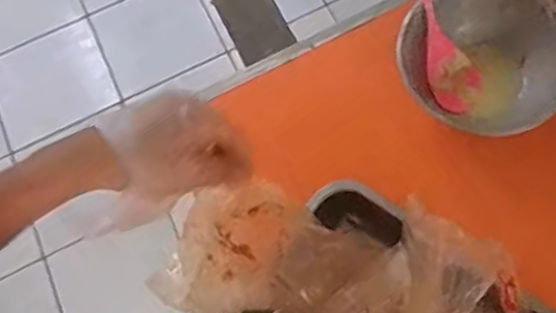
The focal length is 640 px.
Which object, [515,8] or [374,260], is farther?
[515,8]

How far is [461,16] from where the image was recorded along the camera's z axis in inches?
28.82

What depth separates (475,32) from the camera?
0.73 metres

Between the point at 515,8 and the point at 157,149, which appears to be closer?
the point at 157,149

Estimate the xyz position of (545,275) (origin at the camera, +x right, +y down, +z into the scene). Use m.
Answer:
(0.317, 0.142, 0.734)

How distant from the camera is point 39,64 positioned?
1897mm

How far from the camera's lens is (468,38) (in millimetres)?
733

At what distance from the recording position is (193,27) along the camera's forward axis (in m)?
1.87

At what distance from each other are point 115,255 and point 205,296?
107.9cm

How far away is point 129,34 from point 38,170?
4.852 ft

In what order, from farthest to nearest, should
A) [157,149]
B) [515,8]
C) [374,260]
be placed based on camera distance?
[515,8] → [374,260] → [157,149]

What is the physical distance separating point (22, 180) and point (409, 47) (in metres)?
0.42

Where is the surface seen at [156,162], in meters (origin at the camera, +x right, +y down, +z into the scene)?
(-0.085, 0.004, 0.486)

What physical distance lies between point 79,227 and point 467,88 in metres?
1.14

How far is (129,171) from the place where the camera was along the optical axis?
48.1 cm

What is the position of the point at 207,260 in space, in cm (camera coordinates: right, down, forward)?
(-5.8, 8.9, 58.0)

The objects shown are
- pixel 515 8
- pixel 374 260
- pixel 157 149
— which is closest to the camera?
pixel 157 149

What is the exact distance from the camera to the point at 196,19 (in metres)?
1.87

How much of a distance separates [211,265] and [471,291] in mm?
224

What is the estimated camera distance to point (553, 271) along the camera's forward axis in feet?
2.39

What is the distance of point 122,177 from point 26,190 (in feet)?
0.20

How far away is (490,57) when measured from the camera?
2.379 ft
